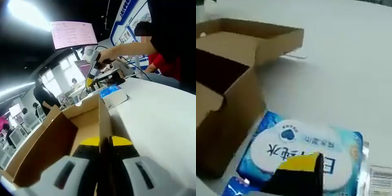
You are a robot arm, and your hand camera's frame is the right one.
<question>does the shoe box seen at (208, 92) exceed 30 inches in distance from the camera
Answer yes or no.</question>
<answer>no</answer>
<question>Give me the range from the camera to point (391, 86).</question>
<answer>The depth is 11.9 inches.</answer>
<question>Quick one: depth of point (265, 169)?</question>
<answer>6.5 inches or so.</answer>
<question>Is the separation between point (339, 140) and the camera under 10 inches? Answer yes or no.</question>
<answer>yes</answer>
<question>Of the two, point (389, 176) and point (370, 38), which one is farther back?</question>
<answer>The farther one is point (370, 38).</answer>
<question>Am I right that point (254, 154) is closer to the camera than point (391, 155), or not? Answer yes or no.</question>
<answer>yes</answer>
